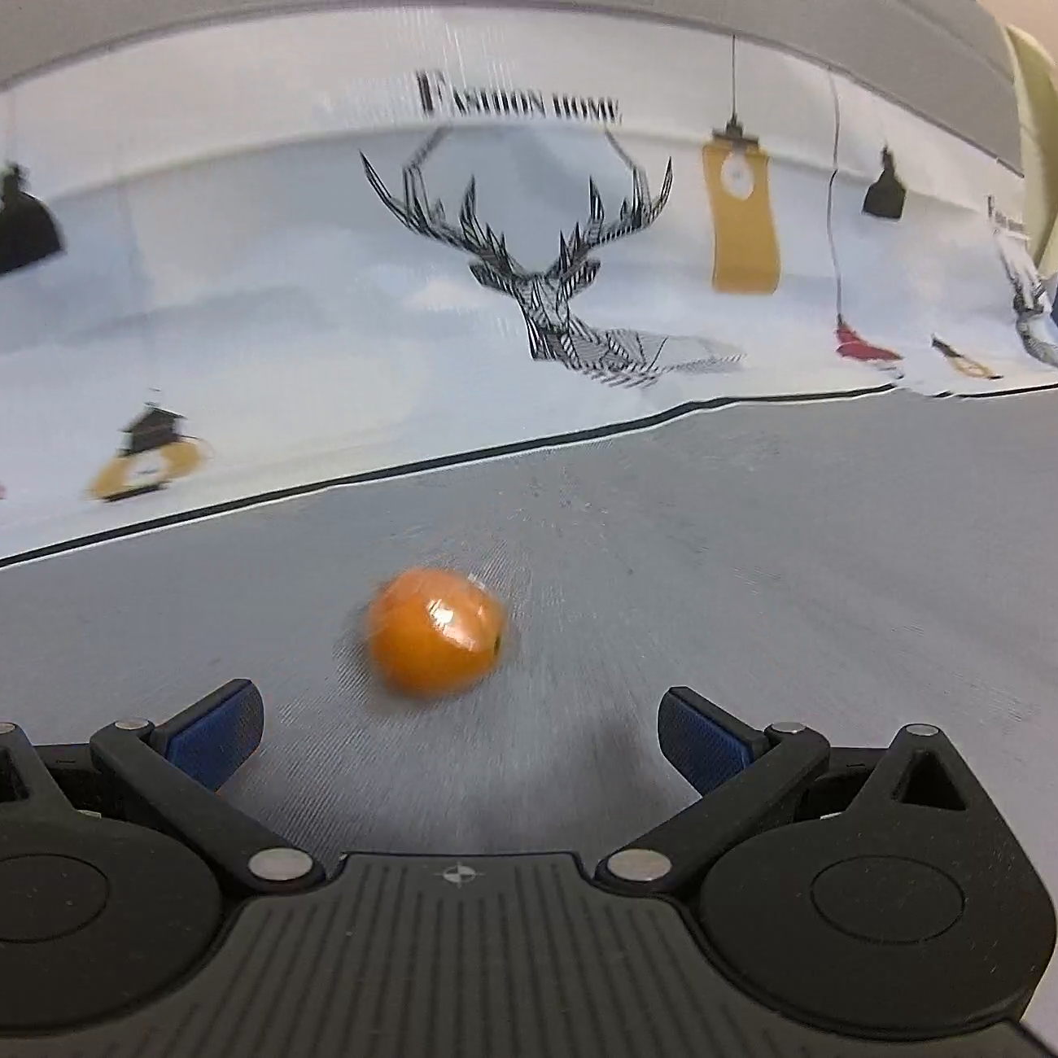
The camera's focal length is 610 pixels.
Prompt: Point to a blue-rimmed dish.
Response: blue-rimmed dish not found

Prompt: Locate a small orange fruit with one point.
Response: <436, 644>

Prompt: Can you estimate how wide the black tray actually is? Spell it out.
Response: not in view

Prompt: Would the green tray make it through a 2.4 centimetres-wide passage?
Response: not in frame

